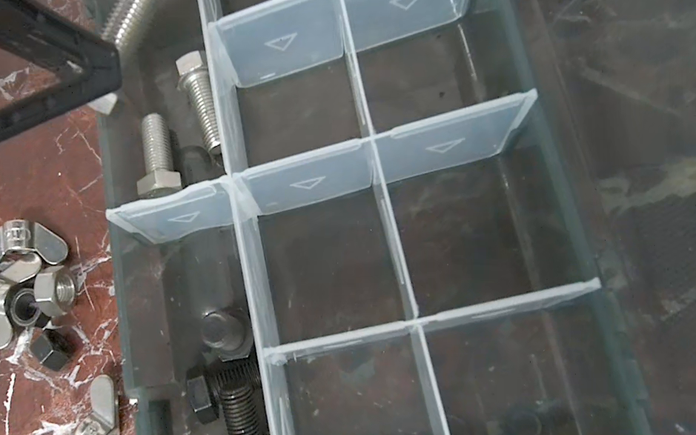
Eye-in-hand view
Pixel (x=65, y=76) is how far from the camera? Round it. approximately 19 cm
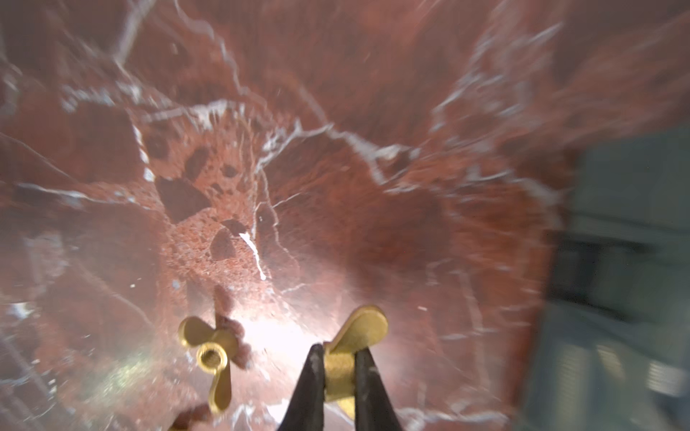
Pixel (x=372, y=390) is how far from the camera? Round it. approximately 7 cm
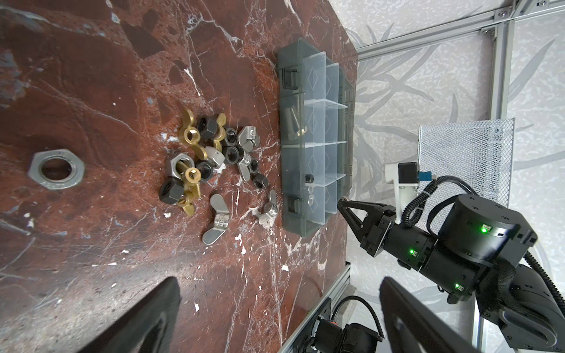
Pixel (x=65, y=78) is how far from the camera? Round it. approximately 14 cm
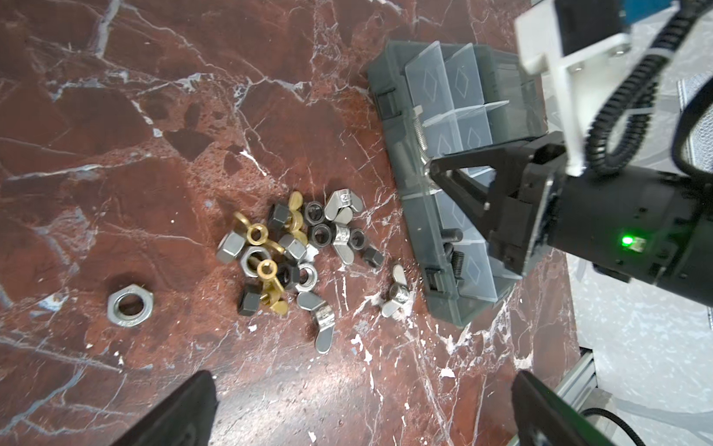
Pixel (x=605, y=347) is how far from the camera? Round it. approximately 61 cm
